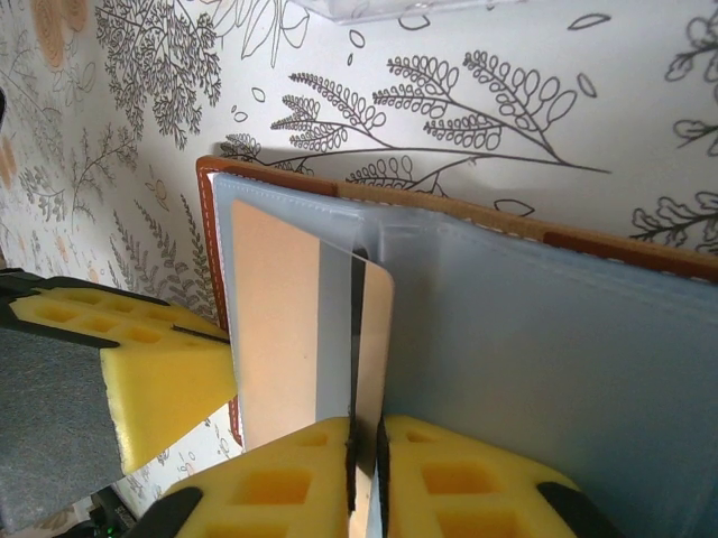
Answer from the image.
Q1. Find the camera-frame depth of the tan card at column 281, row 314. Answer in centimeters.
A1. approx. 10.9 cm

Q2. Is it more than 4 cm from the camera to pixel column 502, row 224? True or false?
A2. true

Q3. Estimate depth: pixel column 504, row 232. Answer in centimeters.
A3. approx. 7.0 cm

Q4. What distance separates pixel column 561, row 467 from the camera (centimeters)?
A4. approx. 6.8 cm

